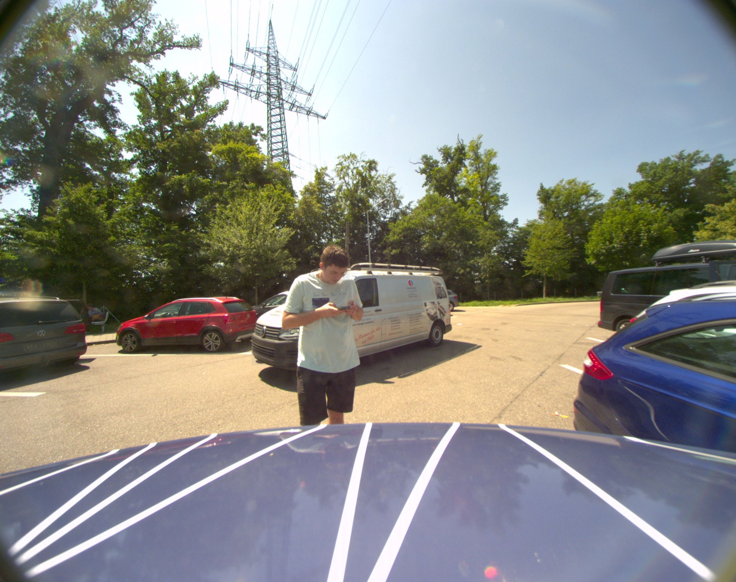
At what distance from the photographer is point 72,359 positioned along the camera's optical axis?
559 cm

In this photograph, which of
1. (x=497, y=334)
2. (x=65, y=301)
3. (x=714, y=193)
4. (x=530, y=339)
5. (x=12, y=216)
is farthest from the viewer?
(x=714, y=193)

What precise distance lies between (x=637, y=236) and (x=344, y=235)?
28277mm

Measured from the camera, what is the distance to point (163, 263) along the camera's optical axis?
21.3 m

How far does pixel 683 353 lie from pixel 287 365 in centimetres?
235

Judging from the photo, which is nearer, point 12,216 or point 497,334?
point 497,334

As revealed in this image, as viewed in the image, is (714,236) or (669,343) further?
(714,236)

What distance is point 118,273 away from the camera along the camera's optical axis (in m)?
13.0

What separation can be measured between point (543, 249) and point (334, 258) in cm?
2189

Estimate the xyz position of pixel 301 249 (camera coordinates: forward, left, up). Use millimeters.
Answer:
(22798, 6027, 3856)

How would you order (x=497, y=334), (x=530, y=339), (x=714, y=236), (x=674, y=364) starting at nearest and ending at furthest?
(x=674, y=364) < (x=530, y=339) < (x=497, y=334) < (x=714, y=236)

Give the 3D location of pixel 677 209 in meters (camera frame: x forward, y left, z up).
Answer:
(44.36, -52.84, 14.46)

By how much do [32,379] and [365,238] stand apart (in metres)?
25.8

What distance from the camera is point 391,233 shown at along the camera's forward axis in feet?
91.5

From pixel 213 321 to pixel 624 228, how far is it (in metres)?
33.6

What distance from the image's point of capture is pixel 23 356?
495cm

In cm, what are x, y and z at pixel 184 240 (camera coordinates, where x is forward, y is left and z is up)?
(2095, 1500, 432)

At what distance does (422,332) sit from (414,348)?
42.5 inches

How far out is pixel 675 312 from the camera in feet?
11.5

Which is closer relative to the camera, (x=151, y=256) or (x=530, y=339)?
(x=530, y=339)

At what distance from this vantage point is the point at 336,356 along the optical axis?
6.14 ft

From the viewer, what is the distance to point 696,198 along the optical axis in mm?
45882

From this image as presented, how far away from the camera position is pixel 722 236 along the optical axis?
14.5 m
